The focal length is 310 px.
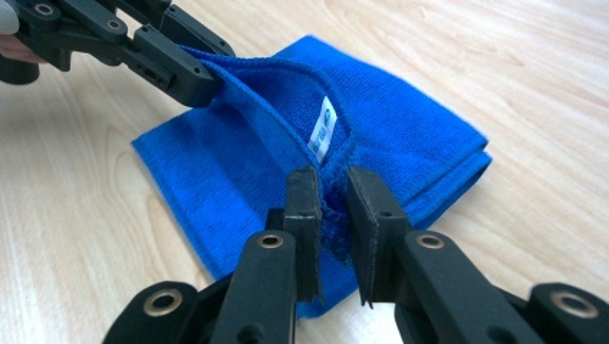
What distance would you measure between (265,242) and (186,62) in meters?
0.106

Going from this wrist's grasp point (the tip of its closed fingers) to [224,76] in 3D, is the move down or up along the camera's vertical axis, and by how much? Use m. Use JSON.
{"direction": "up", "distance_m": 0.050}

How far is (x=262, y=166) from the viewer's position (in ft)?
0.558

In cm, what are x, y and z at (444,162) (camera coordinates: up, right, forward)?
(0.4, 7.0, 15.5)

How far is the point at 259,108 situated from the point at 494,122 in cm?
16.5

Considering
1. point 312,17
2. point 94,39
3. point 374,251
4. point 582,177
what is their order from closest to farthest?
point 374,251 < point 94,39 < point 582,177 < point 312,17

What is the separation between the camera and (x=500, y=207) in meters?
0.170

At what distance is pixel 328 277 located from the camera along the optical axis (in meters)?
0.141

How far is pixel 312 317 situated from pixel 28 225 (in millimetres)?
159

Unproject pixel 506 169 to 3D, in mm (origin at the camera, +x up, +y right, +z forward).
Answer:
(1, 121, 185)

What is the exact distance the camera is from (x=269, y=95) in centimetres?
16.2

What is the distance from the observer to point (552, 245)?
0.156m

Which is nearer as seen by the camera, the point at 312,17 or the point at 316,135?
the point at 316,135

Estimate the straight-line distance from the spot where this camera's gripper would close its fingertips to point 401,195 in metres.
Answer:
0.047

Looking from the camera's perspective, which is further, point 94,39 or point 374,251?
point 94,39

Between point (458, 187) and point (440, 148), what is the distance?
0.070ft

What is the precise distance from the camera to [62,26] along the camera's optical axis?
4.82 inches

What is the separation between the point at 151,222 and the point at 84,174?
61 mm

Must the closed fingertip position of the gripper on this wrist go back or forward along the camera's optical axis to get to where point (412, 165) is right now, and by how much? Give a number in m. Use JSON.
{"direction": "forward", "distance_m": 0.043}

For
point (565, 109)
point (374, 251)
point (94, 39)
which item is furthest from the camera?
point (565, 109)

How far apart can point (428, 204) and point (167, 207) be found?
13.6cm

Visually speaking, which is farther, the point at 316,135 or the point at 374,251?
the point at 316,135

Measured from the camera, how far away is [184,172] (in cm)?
17.2

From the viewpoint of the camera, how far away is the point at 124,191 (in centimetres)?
17.9

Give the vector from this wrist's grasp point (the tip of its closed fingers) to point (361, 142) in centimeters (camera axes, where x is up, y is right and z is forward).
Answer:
(2.2, 2.2, 5.8)

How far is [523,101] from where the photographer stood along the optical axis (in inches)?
8.72

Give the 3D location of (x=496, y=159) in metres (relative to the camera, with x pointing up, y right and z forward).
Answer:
(0.007, 0.117, 0.189)
